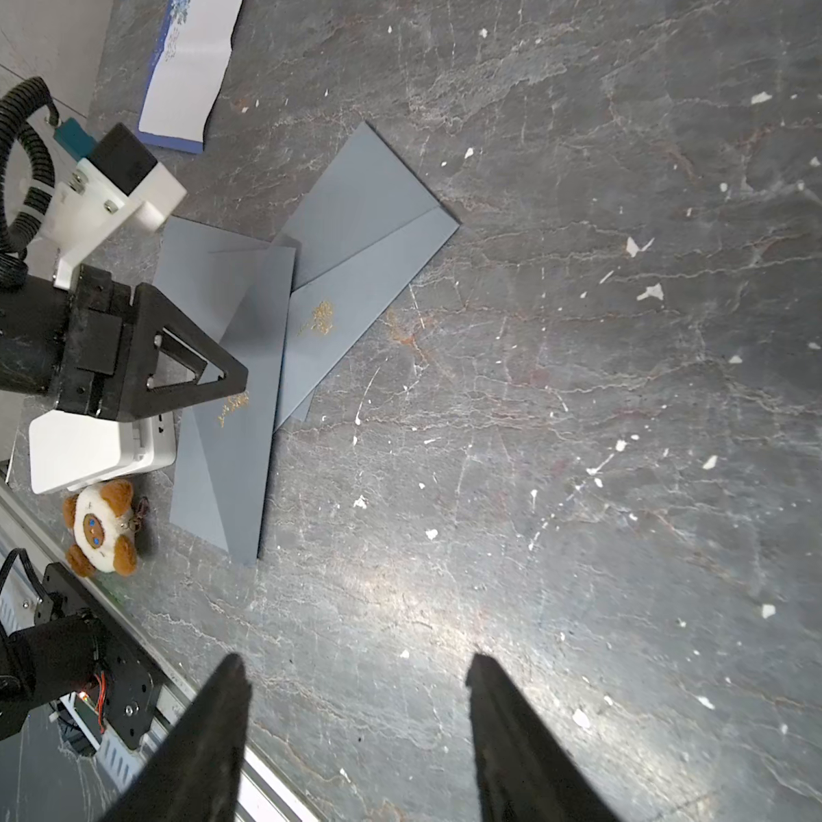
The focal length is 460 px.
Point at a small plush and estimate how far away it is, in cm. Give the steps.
Pixel: (98, 512)
Edges: (71, 530), (133, 526)
Size in the image = √((133 - 71)² + (530 - 526)²) = 62 px
Physical size ≈ 5.7 cm
Distance from the camera = focal length · physical size / size in the image = 460 · 5.7 / 62 = 42.3 cm
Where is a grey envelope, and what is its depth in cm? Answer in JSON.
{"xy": [368, 201], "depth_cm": 31.4}
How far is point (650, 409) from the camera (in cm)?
22.6
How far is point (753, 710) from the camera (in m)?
0.200
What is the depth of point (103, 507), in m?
0.394
